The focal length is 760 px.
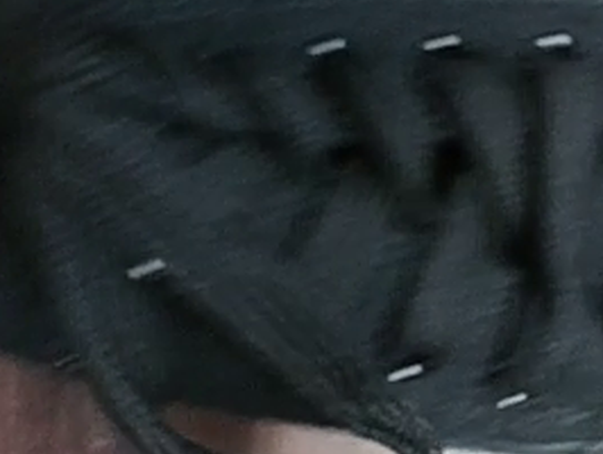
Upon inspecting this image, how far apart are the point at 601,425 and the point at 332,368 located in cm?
4.4

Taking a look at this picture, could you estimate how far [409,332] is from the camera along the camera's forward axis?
93 millimetres

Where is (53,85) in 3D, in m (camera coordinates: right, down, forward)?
(-0.028, -0.015, 0.082)

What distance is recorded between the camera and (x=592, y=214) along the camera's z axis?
0.320ft

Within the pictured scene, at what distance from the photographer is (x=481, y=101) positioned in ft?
0.324

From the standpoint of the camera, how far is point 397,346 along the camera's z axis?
0.308 feet

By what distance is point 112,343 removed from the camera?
9.0cm

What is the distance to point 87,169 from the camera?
0.268 feet

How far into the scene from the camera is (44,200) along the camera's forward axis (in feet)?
0.269

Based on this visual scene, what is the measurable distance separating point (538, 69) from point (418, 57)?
1.7 cm

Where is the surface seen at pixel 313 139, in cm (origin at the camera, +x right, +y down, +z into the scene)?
(0.2, -1.1, 9.2)

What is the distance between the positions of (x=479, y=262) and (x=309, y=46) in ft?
0.116

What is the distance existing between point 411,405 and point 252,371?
0.022 m

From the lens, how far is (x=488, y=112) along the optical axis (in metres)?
0.098

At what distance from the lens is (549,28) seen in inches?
4.10

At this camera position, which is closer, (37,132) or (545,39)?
(37,132)

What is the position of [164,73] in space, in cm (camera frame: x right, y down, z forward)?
(-1.6, -1.8, 8.8)

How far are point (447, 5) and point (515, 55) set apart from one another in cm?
1.2

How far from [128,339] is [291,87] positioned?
0.037 meters
